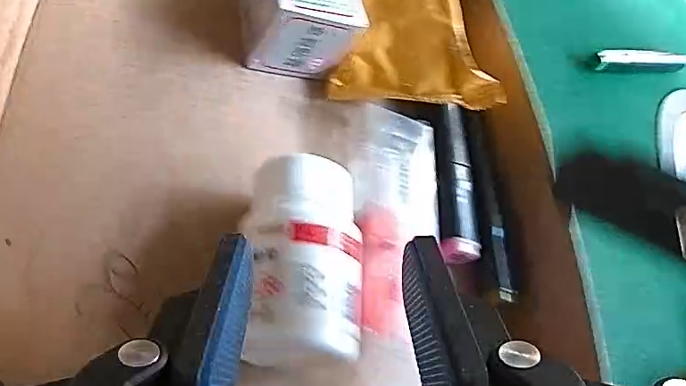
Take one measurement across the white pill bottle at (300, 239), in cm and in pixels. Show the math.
True size ≈ 5.8 cm
Edges: (299, 154), (302, 362)
Size in the image = √((302 − 299)² + (362 − 154)²) = 208 px
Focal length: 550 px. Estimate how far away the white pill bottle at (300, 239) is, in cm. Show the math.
Distance = focal length × true size ÷ size in the image = 550 × 5.8 ÷ 208 = 15.3 cm
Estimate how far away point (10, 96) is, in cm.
16.1
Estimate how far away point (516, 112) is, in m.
0.23
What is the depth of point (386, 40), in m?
0.22
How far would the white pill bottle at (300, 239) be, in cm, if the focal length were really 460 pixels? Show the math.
Distance = focal length × true size ÷ size in the image = 460 × 5.8 ÷ 208 = 12.8 cm
